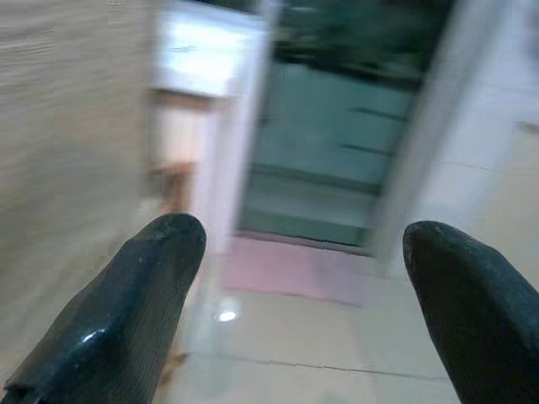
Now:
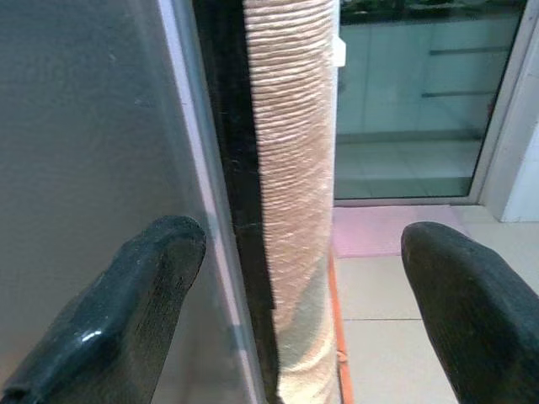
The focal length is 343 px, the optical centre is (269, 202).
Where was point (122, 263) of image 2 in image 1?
on the gripper
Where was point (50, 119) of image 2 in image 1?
out of view
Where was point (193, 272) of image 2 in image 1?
on the gripper
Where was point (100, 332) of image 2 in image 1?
on the gripper
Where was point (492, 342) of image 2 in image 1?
on the gripper
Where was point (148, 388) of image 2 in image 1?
on the gripper
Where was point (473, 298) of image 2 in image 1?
on the gripper
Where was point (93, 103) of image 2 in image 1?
out of view
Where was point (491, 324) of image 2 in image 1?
on the gripper
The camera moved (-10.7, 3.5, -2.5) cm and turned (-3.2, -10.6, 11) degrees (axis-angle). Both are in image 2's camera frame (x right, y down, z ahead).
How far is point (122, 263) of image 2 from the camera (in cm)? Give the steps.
In image 1: it moves with the camera, so can't triangulate
Depth ≈ 6.7 cm
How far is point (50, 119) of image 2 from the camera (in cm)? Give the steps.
In image 1: out of view, so can't triangulate
Depth ≈ 9.8 cm
